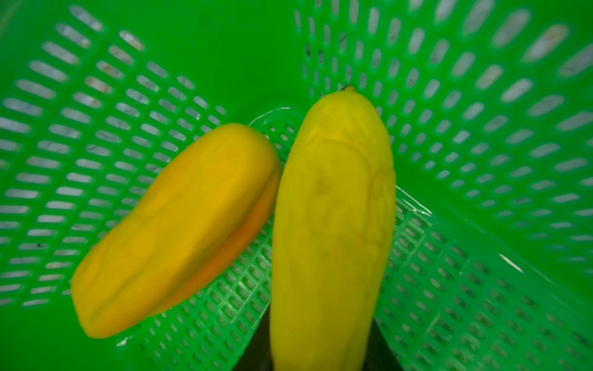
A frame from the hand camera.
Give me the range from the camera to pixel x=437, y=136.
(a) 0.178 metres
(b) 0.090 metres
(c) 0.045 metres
(b) 0.090 metres
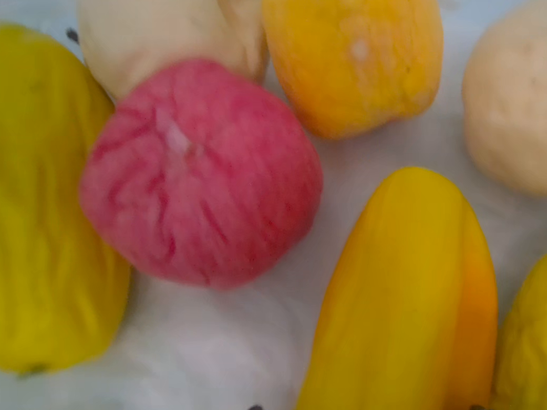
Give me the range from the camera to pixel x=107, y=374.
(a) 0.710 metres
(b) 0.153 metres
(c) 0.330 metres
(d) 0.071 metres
(b) 0.153 metres
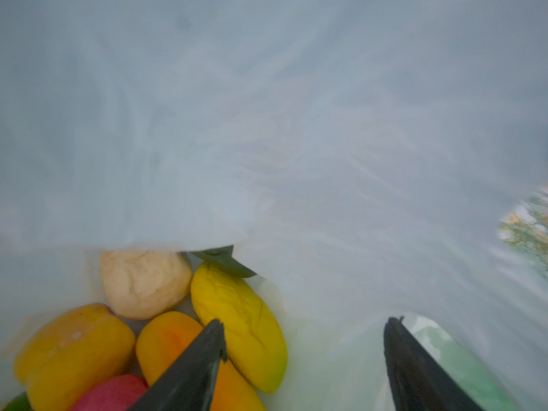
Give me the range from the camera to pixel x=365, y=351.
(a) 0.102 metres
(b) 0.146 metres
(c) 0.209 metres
(c) 0.209 metres
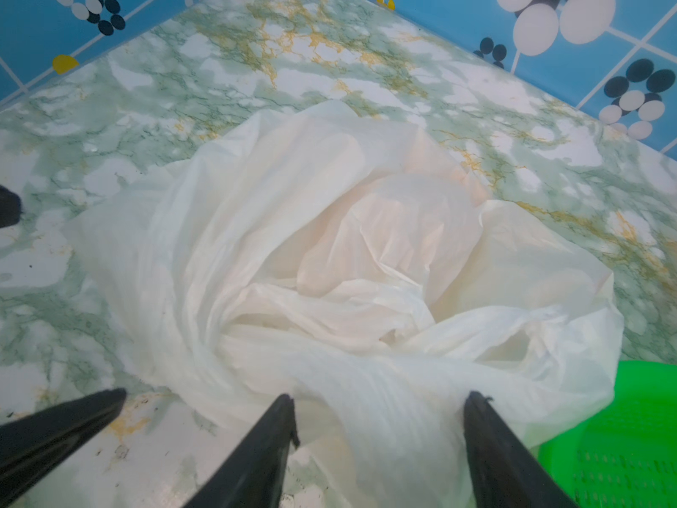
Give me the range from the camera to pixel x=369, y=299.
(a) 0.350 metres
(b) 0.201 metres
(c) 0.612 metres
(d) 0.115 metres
(d) 0.115 metres
